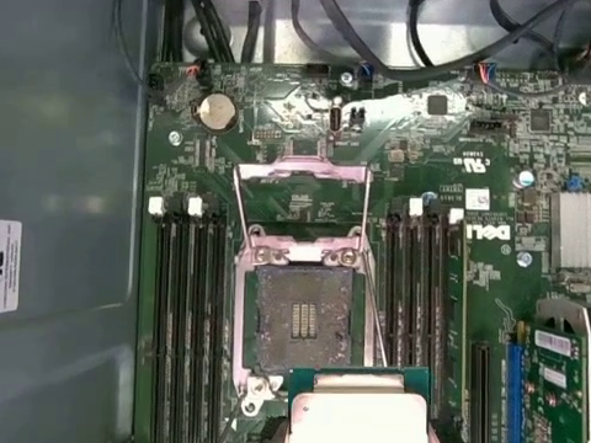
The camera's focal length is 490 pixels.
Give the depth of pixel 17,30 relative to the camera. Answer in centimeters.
About 16.8 centimeters
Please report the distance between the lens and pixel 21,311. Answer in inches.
About 6.9 inches
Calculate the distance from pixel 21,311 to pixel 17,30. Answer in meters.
About 0.095 meters
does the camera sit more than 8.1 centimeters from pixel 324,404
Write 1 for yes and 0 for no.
1
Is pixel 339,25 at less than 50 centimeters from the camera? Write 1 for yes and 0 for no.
1
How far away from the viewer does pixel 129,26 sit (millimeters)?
About 261 millimeters
